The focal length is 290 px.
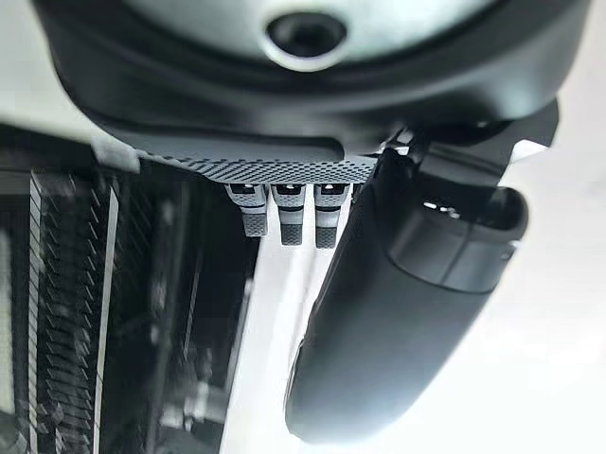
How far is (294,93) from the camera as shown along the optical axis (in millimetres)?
53

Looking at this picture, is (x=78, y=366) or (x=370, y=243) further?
(x=78, y=366)

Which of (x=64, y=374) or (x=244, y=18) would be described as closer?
(x=244, y=18)

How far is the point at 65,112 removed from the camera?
0.330 metres

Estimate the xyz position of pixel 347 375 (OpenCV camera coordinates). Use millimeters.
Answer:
(8, 36, 76)

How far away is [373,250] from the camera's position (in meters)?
0.062

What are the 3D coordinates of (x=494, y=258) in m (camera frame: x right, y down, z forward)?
(0.035, 0.004, 0.057)

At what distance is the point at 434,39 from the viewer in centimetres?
4.5

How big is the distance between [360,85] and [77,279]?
46.2 cm

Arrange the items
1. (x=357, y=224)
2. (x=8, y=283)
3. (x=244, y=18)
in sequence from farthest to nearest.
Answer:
(x=8, y=283)
(x=357, y=224)
(x=244, y=18)

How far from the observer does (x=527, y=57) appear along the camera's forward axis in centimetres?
4.3

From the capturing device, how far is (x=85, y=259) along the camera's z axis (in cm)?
36.9

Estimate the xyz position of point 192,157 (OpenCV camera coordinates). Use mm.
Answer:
(-30, -20, 69)

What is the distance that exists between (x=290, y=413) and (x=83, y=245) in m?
0.401

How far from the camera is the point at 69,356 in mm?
397

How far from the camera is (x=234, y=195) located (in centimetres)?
13.1

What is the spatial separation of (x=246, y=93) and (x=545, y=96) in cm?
5.3

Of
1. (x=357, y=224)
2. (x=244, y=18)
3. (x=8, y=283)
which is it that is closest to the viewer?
(x=244, y=18)

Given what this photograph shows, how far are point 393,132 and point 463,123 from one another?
0.043 feet

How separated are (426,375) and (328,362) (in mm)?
25

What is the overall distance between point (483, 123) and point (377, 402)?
0.072 metres

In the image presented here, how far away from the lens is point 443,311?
0.207ft

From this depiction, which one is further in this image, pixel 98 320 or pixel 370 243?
pixel 98 320
